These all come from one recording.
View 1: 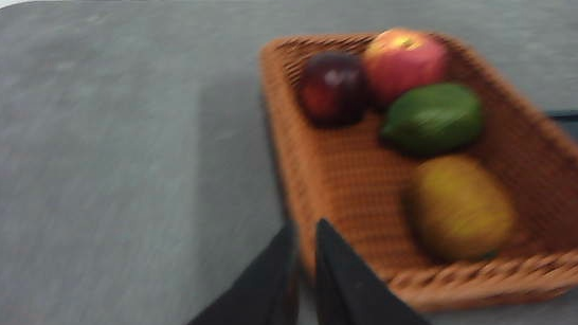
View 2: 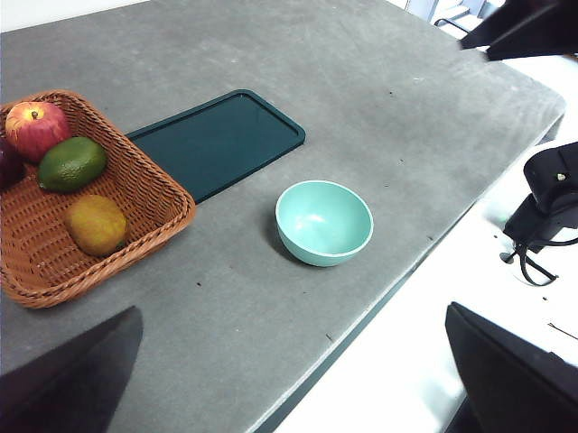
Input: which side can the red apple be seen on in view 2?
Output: Left.
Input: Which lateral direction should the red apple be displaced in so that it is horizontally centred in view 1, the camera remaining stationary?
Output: Left.
